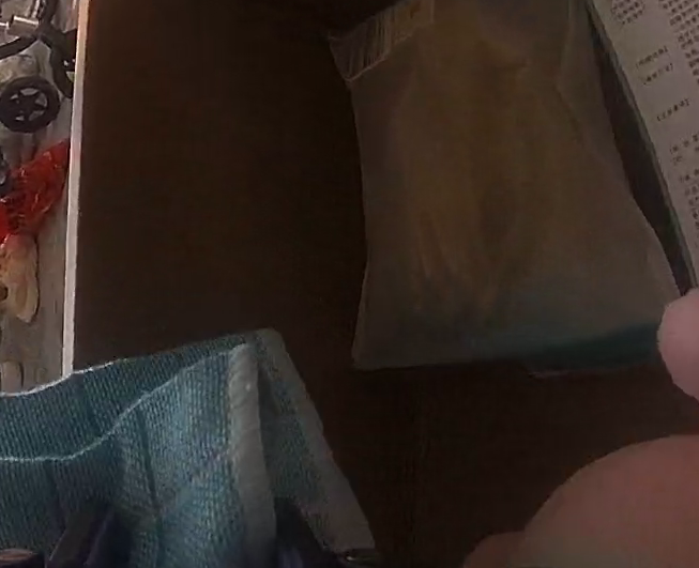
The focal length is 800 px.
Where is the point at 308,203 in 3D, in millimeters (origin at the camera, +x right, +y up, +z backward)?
(-13, 26, -257)

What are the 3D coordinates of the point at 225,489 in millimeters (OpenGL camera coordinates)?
(-19, -33, -123)

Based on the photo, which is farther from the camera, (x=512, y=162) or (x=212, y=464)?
(x=512, y=162)

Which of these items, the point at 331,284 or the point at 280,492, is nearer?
the point at 280,492

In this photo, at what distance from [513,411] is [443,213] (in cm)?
6.2

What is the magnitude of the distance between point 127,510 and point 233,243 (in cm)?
12.2

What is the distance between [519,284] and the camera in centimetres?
21.7

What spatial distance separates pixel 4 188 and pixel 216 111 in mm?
1918

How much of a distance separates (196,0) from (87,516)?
184 millimetres

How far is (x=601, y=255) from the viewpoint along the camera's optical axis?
205mm

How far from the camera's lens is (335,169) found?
26.7 centimetres

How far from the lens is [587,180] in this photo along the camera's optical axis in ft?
0.680

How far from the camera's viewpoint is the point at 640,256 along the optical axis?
0.200 meters

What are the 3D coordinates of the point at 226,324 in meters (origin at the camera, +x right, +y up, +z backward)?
(-0.036, -0.012, -0.230)

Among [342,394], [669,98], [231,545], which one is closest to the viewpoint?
[231,545]

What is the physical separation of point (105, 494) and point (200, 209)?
120mm

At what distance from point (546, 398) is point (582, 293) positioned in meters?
0.033

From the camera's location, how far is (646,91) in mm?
191

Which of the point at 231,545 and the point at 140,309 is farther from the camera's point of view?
the point at 140,309

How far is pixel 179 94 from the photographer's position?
0.771ft

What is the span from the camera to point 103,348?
20.6 cm

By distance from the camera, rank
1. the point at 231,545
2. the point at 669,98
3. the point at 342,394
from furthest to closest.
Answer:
1. the point at 342,394
2. the point at 669,98
3. the point at 231,545

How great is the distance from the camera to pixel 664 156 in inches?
7.46
